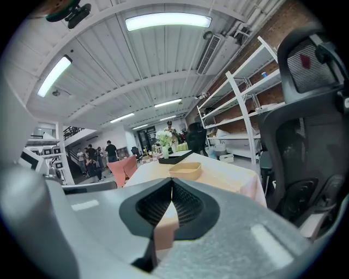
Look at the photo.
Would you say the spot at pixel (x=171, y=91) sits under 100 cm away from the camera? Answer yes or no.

no

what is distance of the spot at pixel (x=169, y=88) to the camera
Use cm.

290.5 cm

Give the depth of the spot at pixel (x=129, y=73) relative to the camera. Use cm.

167.1 cm

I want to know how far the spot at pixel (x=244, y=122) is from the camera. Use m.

1.835 m

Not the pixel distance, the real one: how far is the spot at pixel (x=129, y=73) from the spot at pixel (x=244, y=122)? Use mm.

3346 mm

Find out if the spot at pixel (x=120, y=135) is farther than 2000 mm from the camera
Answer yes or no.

yes

